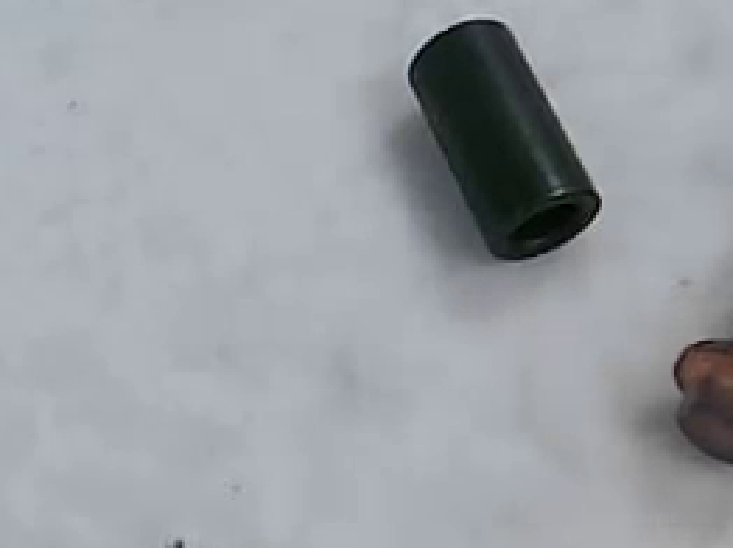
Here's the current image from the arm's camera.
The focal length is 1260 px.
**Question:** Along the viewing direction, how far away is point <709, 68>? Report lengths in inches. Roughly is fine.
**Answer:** approximately 9 in

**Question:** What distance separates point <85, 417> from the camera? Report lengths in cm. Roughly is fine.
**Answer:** approximately 19 cm

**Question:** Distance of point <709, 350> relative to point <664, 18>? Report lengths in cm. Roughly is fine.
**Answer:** approximately 7 cm

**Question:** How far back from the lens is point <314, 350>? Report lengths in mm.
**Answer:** approximately 196 mm

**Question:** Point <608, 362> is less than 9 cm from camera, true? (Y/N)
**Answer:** N

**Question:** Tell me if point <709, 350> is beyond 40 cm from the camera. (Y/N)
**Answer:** N

